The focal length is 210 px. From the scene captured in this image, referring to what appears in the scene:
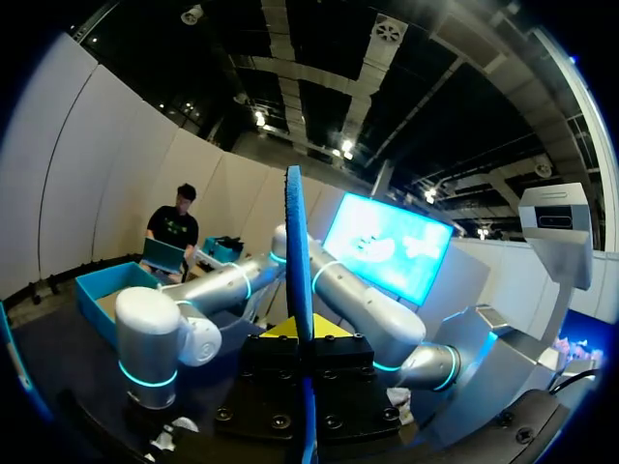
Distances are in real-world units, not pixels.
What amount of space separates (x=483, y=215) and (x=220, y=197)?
675.1 centimetres

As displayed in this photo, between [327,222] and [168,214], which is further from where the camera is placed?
[327,222]

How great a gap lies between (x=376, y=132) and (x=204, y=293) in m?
5.17

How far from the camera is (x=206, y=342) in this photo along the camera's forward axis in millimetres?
290

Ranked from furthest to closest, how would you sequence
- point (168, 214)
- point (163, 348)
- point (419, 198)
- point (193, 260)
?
point (419, 198) → point (193, 260) → point (168, 214) → point (163, 348)

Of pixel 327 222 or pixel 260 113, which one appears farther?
pixel 260 113

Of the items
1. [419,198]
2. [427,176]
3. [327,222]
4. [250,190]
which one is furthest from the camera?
[419,198]

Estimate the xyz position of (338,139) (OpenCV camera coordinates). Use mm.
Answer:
(868, -2720, 5229)

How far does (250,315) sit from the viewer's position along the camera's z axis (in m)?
1.98

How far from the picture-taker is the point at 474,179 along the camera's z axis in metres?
3.76

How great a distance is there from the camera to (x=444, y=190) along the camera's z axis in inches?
194.60

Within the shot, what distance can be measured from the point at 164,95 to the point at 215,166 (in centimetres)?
300.9

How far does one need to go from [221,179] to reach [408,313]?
2.85m

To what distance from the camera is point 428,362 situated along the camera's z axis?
322mm

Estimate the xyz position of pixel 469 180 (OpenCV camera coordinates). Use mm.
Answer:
(4177, -1464, 3920)

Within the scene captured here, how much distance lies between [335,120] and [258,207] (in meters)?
3.46

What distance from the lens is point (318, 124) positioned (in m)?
4.92

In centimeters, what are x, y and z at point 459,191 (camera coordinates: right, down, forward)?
(434.9, -128.9, 457.6)

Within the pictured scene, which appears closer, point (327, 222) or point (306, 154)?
point (327, 222)

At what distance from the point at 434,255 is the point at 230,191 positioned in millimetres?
2492

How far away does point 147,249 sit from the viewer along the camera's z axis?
1.19 meters

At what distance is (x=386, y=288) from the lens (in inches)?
60.01

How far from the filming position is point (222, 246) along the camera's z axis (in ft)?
6.23
